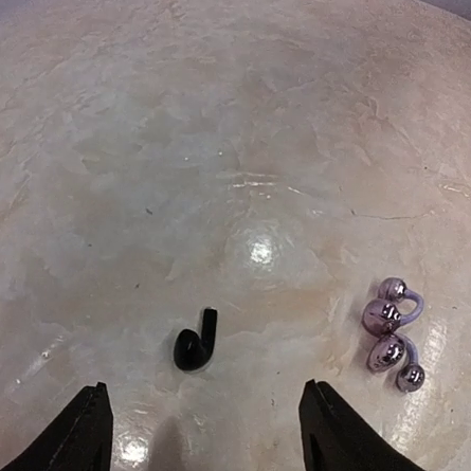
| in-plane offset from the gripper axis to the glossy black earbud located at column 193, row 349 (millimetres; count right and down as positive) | [-4, 28] |
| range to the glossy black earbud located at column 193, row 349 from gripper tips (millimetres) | 56 |
